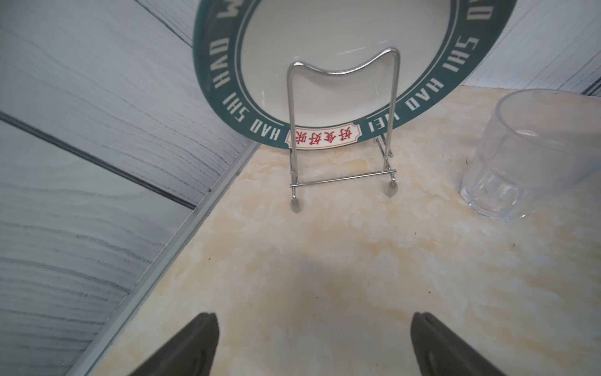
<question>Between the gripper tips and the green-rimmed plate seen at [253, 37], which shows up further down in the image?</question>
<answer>the gripper tips</answer>
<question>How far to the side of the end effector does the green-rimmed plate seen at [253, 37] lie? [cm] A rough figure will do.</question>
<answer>3 left</answer>
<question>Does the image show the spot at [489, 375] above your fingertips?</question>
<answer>no</answer>
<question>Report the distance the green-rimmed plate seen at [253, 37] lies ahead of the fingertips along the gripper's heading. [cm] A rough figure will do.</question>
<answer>9</answer>
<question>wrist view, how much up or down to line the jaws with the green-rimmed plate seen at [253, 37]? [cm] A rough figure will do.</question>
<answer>11 up</answer>
